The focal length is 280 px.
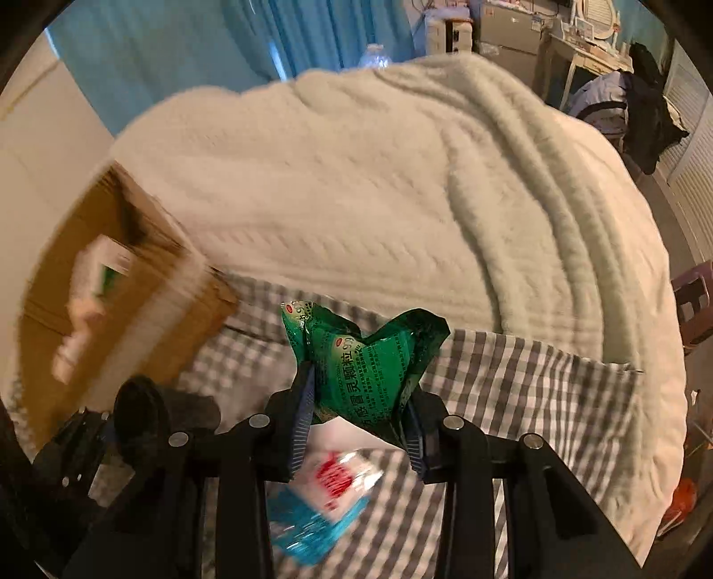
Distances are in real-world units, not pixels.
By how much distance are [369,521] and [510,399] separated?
165 mm

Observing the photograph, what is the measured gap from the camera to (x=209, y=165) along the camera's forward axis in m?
0.375

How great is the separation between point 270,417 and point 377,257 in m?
0.190

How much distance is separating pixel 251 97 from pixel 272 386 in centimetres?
61.5

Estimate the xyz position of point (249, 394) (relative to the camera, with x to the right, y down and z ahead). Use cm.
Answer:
(-10.5, 9.4, 24.6)

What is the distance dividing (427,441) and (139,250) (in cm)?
18.8

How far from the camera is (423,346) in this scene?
0.090 m

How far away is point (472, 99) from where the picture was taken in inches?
12.41

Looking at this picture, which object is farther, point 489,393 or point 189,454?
point 489,393

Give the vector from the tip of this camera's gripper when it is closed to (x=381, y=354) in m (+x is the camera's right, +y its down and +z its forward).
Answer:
(0.007, -0.018, -0.037)

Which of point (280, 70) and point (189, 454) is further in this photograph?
point (280, 70)

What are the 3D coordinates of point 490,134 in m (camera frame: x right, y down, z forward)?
(0.184, -0.226, 0.296)

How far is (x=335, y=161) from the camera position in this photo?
0.334 m

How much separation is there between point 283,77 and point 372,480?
2.359m

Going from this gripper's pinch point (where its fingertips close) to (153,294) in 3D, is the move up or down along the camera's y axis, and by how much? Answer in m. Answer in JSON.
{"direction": "up", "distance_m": 0.040}

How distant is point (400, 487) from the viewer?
0.199 m

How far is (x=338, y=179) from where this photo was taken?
31.6cm

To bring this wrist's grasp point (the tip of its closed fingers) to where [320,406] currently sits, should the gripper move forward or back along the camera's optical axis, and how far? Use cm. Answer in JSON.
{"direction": "back", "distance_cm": 2.2}

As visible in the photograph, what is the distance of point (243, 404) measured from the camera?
24.3cm

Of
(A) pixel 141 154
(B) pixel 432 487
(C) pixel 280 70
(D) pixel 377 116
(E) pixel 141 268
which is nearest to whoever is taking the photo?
(E) pixel 141 268

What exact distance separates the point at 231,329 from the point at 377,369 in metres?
0.228

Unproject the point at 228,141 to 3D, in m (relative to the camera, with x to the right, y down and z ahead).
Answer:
(-0.226, -0.280, 0.393)

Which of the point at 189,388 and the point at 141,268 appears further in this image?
the point at 189,388

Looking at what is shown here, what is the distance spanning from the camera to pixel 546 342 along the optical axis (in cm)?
20.8

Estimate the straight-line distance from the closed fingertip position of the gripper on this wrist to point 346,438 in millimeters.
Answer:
97

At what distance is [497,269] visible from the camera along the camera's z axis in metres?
0.228

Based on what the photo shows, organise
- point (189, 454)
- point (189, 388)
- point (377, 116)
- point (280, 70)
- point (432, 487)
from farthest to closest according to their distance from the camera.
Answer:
point (280, 70) > point (377, 116) > point (189, 388) > point (432, 487) > point (189, 454)
